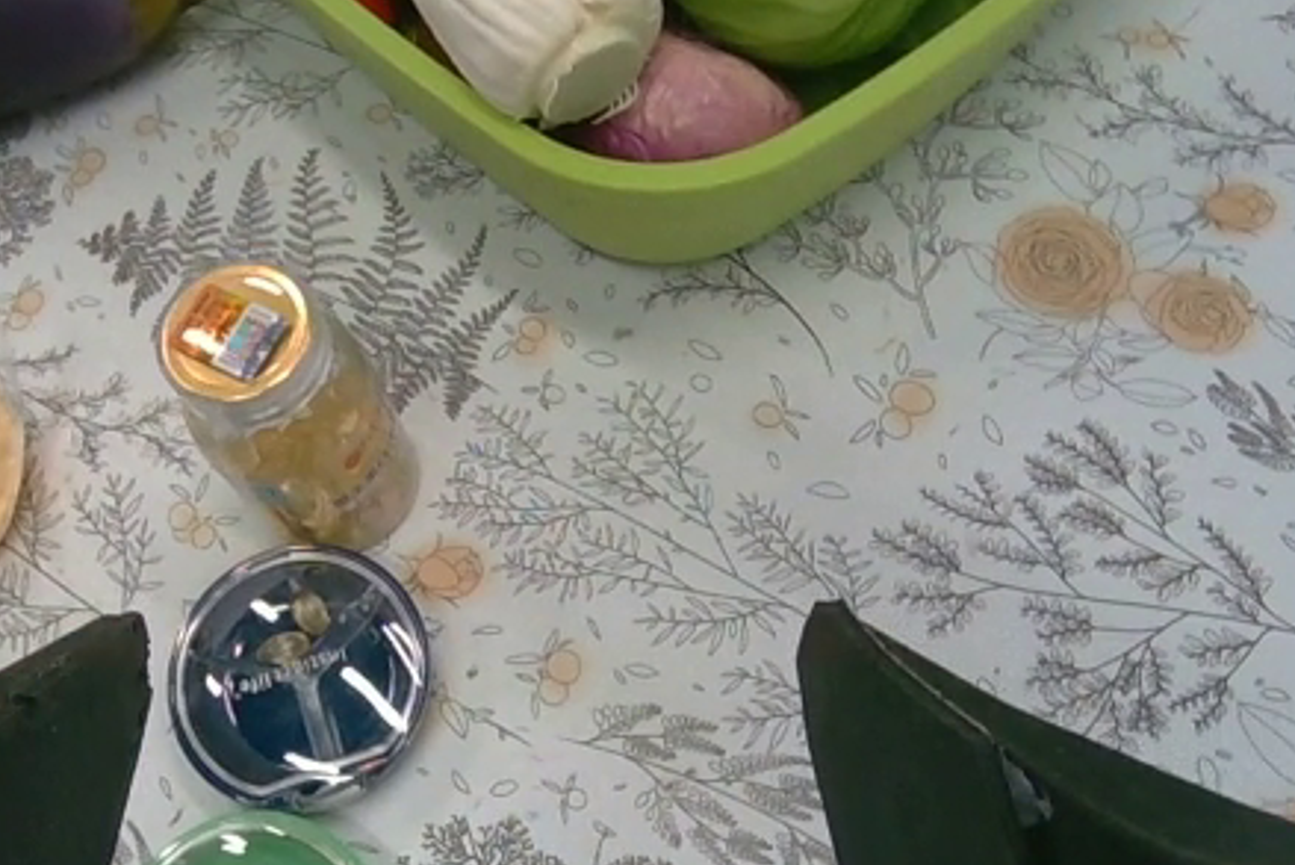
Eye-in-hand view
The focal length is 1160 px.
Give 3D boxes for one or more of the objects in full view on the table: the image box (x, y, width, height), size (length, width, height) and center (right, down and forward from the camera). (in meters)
- glass jar: [159, 266, 260, 283]; [0.045, 0.044, 0.096]; [-0.089, -0.001, 0.304] m

